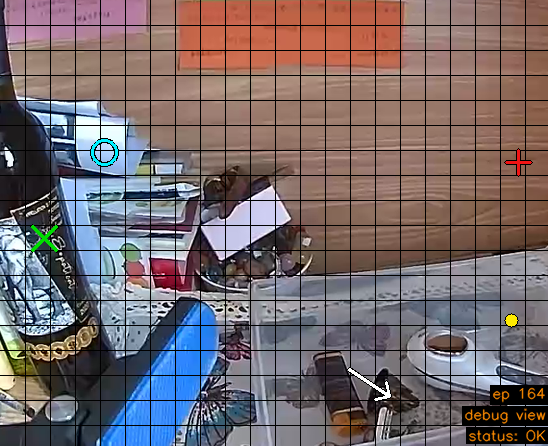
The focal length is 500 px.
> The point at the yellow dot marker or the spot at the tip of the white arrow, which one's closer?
the spot at the tip of the white arrow
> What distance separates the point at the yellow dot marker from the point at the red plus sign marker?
18.5cm
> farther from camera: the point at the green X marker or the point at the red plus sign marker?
the point at the red plus sign marker
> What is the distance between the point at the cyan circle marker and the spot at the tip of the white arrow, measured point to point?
25.4cm
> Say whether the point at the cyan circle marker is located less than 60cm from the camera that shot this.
yes
